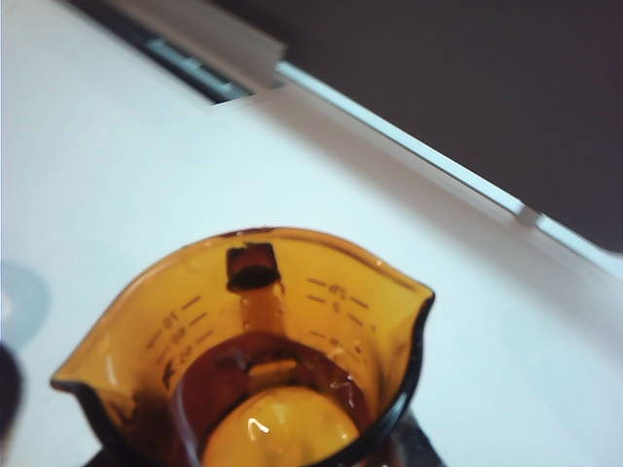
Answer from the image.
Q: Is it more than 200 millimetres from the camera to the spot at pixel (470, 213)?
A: yes
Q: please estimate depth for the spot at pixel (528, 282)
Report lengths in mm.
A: 384 millimetres
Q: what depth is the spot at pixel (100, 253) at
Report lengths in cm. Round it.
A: 29 centimetres
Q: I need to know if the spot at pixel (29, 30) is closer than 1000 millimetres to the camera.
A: yes
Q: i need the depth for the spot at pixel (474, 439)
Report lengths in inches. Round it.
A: 10 inches
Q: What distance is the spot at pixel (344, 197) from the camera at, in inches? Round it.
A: 16 inches
